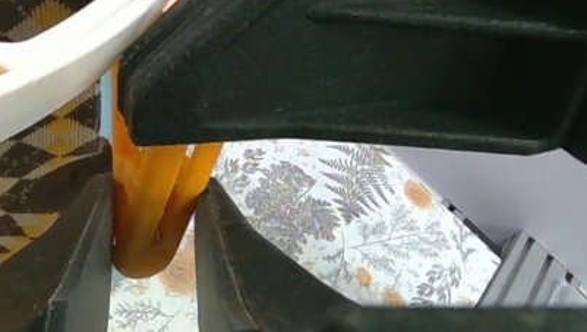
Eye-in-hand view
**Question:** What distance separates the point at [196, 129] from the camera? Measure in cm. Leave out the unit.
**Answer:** 10.9

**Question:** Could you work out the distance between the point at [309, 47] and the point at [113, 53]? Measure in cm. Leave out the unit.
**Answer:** 3.6

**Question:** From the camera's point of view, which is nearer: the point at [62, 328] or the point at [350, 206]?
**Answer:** point at [62, 328]

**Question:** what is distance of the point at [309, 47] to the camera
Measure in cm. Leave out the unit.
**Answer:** 10.9

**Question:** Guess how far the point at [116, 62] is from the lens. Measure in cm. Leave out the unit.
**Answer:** 11.6

